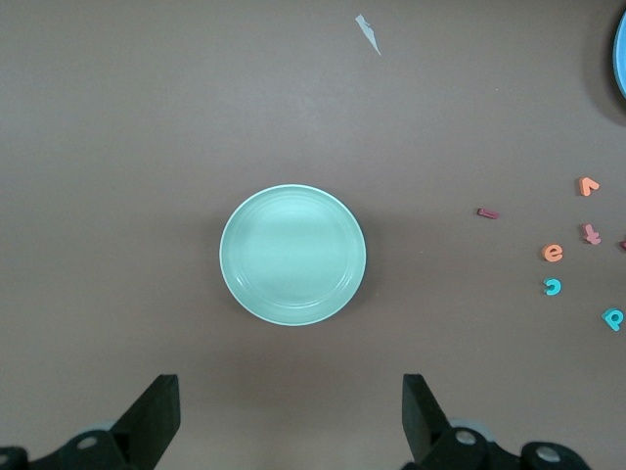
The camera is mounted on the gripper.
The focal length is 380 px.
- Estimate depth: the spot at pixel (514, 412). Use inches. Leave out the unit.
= 23
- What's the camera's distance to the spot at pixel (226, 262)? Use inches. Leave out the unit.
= 20
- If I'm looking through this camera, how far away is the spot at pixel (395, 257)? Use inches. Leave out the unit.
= 21
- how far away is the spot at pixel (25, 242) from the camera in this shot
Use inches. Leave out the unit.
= 21
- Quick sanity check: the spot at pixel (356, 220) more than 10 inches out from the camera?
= Yes.
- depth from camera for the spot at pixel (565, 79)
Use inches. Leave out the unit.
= 19
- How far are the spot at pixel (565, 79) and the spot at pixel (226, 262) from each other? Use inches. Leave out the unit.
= 20
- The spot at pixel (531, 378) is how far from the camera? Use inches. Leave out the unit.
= 23
